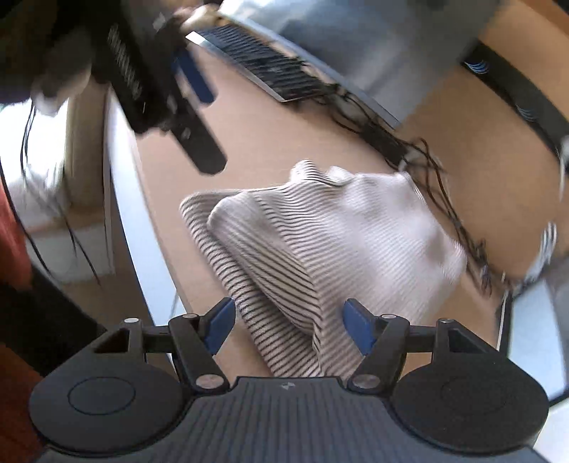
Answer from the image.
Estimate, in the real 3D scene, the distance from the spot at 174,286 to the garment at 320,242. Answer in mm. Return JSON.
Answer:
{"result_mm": 110}
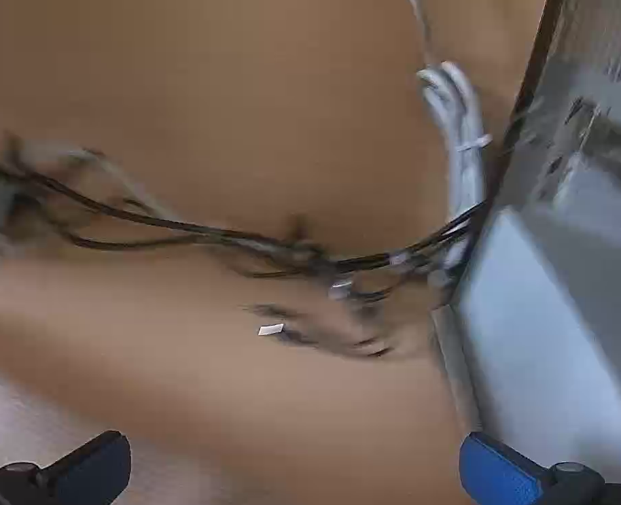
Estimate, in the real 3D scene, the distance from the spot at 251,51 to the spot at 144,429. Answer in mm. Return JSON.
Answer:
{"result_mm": 274}
